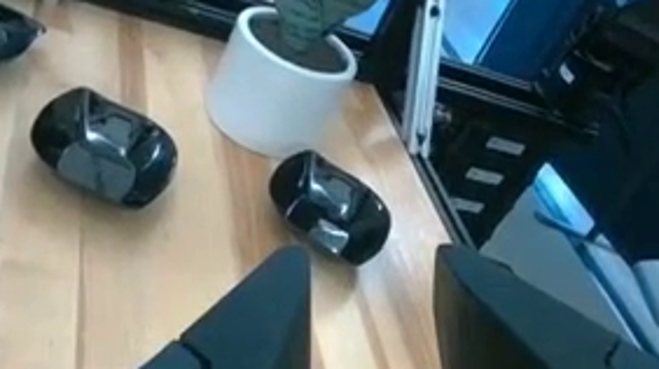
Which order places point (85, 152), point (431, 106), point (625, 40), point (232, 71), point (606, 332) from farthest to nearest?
point (625, 40) → point (431, 106) → point (232, 71) → point (85, 152) → point (606, 332)

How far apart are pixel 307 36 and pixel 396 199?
0.473ft

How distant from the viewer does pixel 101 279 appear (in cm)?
39.4

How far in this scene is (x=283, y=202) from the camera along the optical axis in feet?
1.585

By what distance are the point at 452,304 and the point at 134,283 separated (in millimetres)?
329

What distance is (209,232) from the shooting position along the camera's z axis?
18.13 inches

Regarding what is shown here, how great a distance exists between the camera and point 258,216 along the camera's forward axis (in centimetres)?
49.5

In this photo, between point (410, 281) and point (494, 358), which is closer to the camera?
point (494, 358)

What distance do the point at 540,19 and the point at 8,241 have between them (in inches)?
124.09

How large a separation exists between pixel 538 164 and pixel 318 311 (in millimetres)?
470

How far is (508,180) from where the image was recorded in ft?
2.772

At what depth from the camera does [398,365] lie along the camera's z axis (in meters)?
0.443

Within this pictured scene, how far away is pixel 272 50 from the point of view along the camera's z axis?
0.555 metres

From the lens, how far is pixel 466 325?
92 mm

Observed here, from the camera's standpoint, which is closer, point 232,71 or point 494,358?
point 494,358

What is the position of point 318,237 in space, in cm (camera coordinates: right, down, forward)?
(-0.7, 3.3, 47.7)

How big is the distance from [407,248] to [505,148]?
0.318 m

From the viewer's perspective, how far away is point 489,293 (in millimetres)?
89

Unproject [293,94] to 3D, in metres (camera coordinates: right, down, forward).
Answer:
(-0.026, -0.063, 0.527)

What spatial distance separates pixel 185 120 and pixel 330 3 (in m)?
0.133

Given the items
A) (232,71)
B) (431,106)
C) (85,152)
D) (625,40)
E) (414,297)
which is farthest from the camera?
(625,40)

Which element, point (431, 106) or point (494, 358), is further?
point (431, 106)

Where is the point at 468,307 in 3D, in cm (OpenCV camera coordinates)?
(1.6, 1.4, 9.0)
